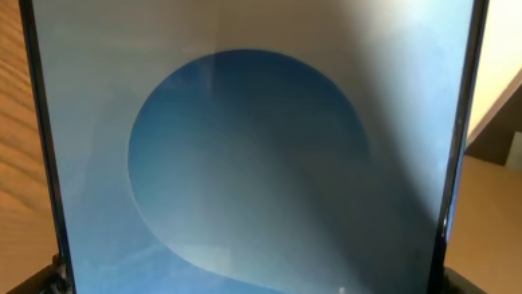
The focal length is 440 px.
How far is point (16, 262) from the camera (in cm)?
34.5
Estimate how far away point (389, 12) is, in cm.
7.1
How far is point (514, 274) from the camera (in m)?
0.846
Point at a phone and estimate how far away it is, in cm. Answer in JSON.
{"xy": [254, 24], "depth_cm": 7.4}
